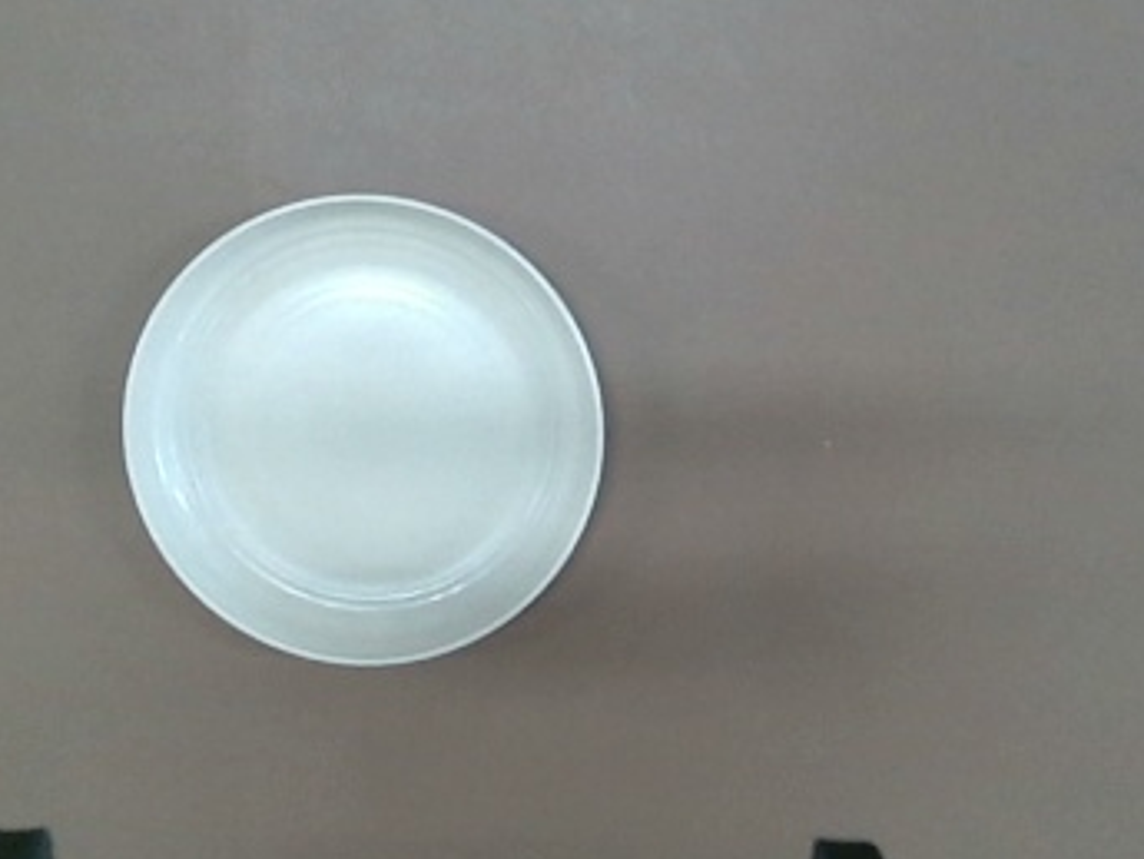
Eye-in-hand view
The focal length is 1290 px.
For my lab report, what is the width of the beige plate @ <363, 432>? approximately 0.199 meters
